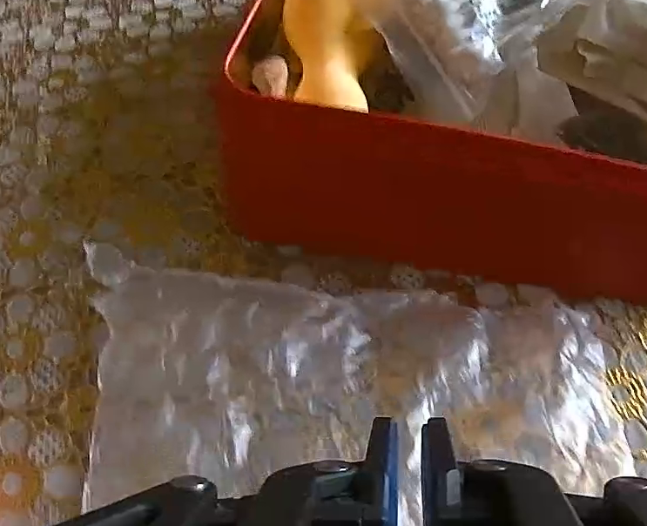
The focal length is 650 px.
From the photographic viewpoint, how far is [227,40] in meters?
0.295

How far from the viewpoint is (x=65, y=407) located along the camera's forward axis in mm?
186

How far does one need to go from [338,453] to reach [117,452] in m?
0.064

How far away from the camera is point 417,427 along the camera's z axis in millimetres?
183

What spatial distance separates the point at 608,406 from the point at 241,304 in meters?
0.121

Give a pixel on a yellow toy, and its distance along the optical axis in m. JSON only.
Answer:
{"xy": [326, 38], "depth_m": 0.220}

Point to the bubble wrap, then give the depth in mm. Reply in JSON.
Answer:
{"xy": [275, 368], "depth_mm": 192}

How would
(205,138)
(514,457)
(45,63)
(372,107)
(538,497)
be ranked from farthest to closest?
(45,63)
(205,138)
(372,107)
(514,457)
(538,497)

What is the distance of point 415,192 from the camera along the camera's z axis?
0.191 meters

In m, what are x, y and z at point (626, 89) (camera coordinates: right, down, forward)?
(0.101, -0.060, 0.198)

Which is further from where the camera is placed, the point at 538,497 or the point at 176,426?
the point at 176,426

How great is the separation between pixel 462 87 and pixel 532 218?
53 mm

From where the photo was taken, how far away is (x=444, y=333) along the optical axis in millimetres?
199

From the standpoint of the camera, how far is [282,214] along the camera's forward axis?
8.29 inches

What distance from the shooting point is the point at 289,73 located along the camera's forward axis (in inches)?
8.88

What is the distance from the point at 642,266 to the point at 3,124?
260 mm

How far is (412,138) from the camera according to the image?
0.175 meters

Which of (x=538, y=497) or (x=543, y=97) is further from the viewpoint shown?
(x=543, y=97)

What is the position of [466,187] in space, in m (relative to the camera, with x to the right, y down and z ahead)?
(0.041, -0.022, 0.185)

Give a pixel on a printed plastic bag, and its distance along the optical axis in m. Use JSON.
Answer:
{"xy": [466, 3], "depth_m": 0.213}

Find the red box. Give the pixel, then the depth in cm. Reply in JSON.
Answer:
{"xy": [466, 212], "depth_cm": 19.4}
